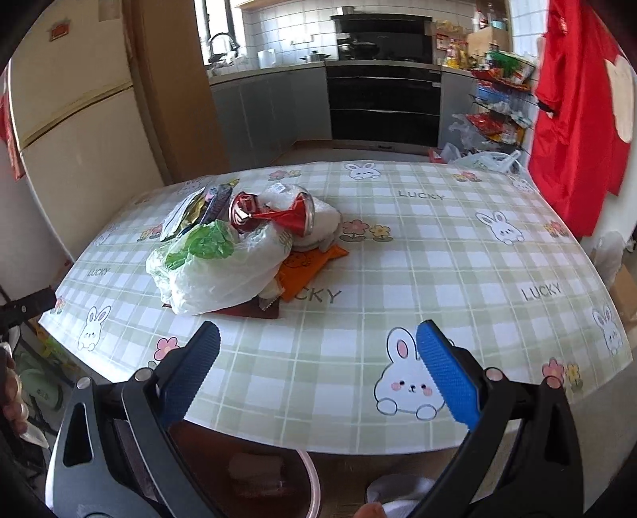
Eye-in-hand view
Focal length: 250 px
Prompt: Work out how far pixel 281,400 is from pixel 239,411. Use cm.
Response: 4.3 cm

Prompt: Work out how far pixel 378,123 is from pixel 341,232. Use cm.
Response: 178.5 cm

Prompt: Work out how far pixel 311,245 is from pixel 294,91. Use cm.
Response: 195.0 cm

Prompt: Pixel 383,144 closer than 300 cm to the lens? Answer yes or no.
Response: yes

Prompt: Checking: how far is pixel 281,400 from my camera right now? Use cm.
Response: 19.6 cm

